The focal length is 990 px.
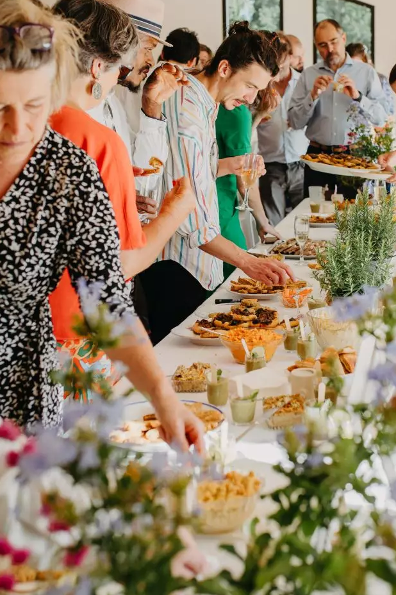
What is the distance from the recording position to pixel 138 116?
3992 millimetres

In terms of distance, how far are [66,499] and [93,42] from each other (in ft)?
5.90

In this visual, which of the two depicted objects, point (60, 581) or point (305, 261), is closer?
point (60, 581)

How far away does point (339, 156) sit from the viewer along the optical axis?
6104mm

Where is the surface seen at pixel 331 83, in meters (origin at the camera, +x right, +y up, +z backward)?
(1.02, 1.63, -7.51)

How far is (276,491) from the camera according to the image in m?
0.96

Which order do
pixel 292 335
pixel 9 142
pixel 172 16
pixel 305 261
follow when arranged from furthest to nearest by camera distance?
pixel 172 16 > pixel 305 261 > pixel 292 335 > pixel 9 142

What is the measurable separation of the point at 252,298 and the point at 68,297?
4.04 feet

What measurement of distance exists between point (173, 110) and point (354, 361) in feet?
4.44

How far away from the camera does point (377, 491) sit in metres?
1.68

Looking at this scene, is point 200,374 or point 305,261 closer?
point 200,374

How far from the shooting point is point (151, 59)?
381 cm

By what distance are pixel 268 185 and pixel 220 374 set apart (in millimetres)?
6007

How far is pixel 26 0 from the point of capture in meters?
1.76

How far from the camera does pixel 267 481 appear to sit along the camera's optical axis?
5.54 ft

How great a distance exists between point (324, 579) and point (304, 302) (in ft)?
7.21

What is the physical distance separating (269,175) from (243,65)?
172 inches

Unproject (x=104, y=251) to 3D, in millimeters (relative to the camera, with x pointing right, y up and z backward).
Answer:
(-163, 82, -1737)

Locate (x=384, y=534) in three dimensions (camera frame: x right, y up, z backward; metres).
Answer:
(0.15, -0.19, -0.81)

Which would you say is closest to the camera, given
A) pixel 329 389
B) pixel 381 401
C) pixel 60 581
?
pixel 381 401

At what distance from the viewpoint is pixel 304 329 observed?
253 cm

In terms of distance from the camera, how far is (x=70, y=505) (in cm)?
82
